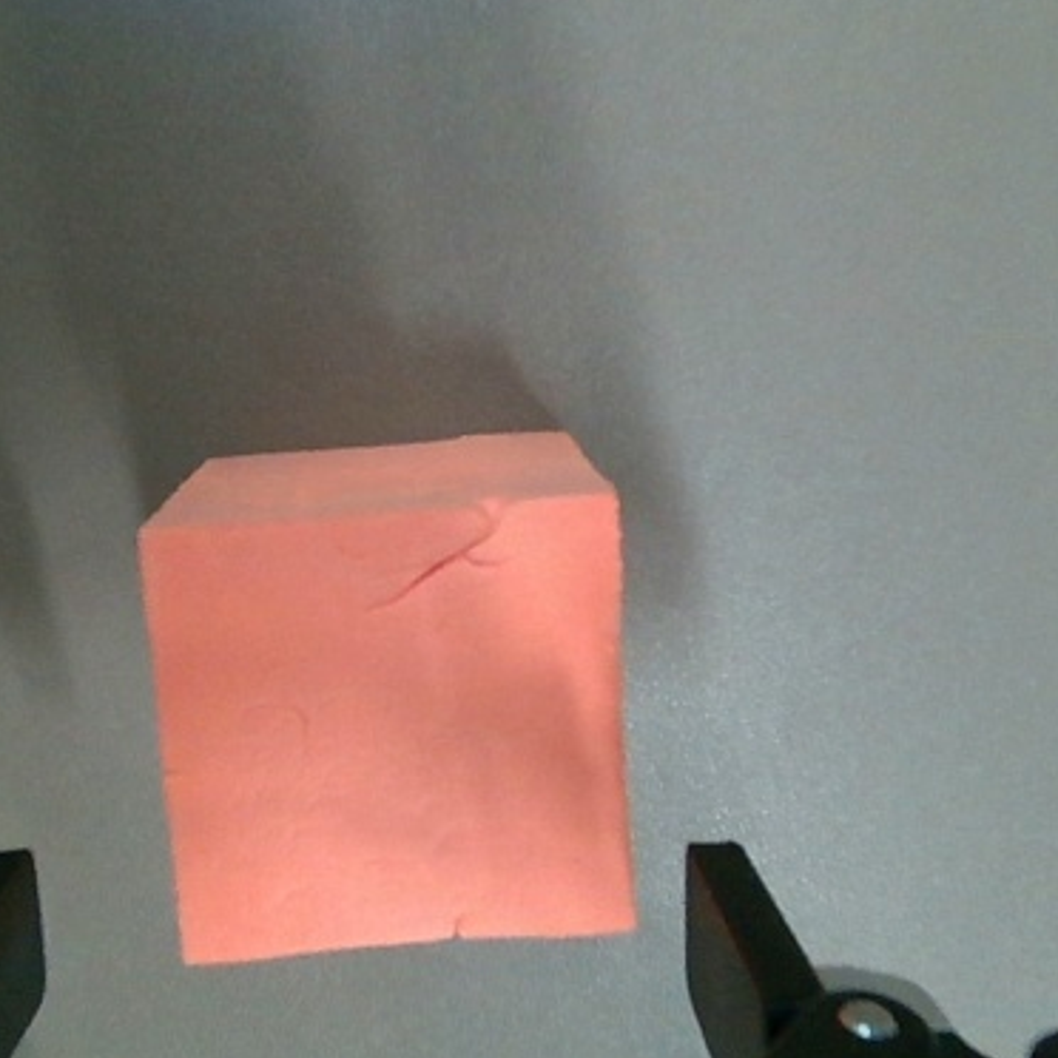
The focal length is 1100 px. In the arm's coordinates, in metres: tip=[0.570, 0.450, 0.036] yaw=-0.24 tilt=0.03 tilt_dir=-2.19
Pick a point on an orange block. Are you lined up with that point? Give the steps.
Orange block: at (385, 624)
Going straight down, the gripper lands at: (367, 885)
Error right in the image ≈ 0.005 m
Error up in the image ≈ 0.044 m
Image right, in the arm's axes = (cos(yaw), sin(yaw)) = (cos(-0.24), sin(-0.24)) = (0.971, -0.238)
Image up, in the arm's axes = (-sin(yaw), cos(yaw)) = (0.238, 0.971)
Move = error right × image right + error up × image up = 0.005 × (0.971, -0.238) + 0.044 × (0.238, 0.971) = (0.015, 0.042) m
New position = tip + move = (0.570, 0.450) + (0.015, 0.042) = (0.585, 0.492) m
Length of the move = √(0.015² + 0.042²) = 0.045 m
Lined up (within 0.02 m)? 0.045 ≥ 0.02, so no
